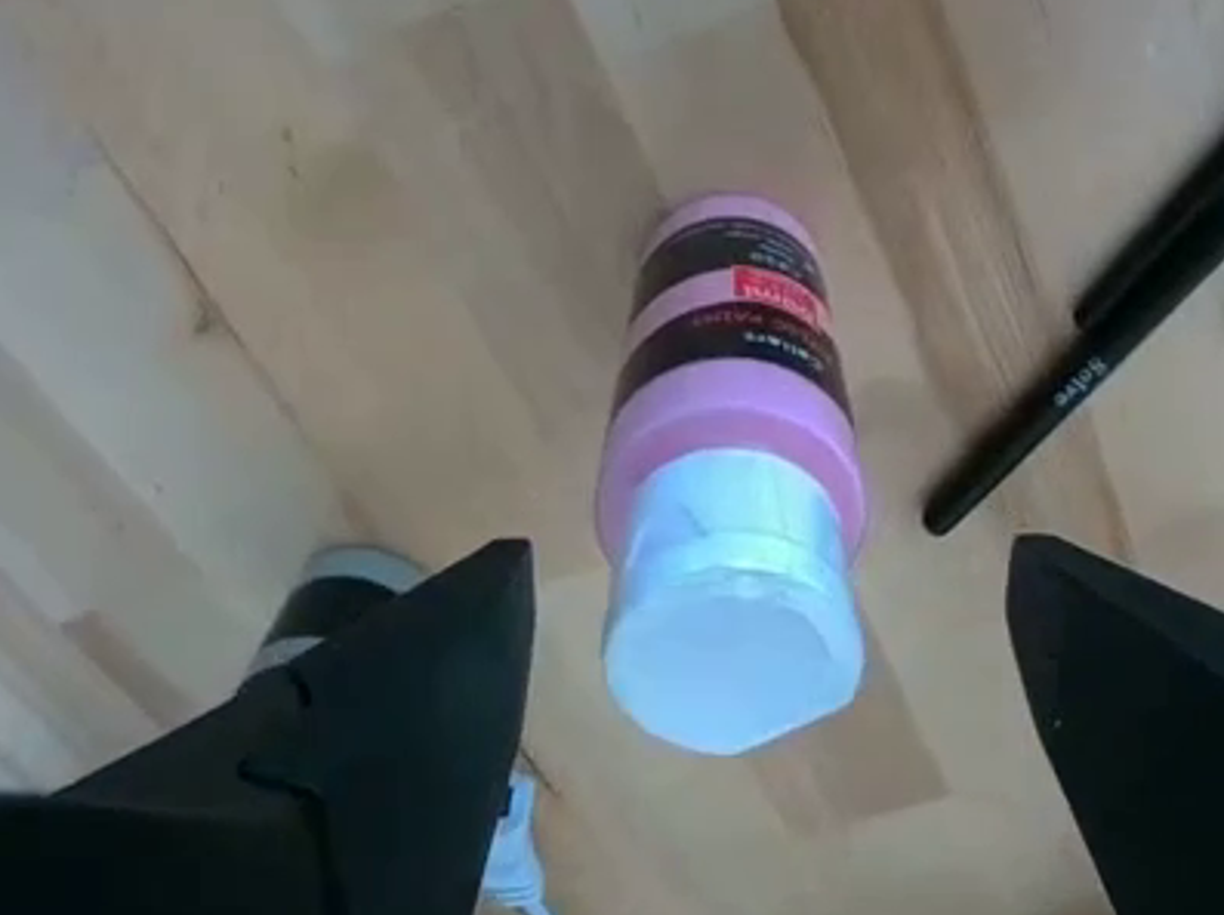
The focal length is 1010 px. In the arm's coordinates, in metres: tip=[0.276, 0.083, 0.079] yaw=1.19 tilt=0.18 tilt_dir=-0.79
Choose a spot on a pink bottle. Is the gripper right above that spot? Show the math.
Pink bottle: at (732, 488)
Spot straight below the gripper: (798, 585)
Offset right in the picture ≈ -0.008 m
Offset up in the picture ≈ 0.009 m
Picture right, in the arm's axes = (cos(yaw), sin(yaw)) = (cos(1.19), sin(1.19)) = (0.372, 0.928)
Picture up, in the arm's axes = (-sin(yaw), cos(yaw)) = (-0.928, 0.372)
Move = offset right × picture right + offset up × picture up = -0.008 × (0.372, 0.928) + 0.009 × (-0.928, 0.372) = (-0.011, -0.004) m
Target = tip + move = (0.276, 0.083) + (-0.011, -0.004) = (0.265, 0.079) m
Distance to move = √((-0.011)² + (-0.004)²) = 0.012 m
Lined up (within 0.02 m)? 0.012 < 0.02, so yes
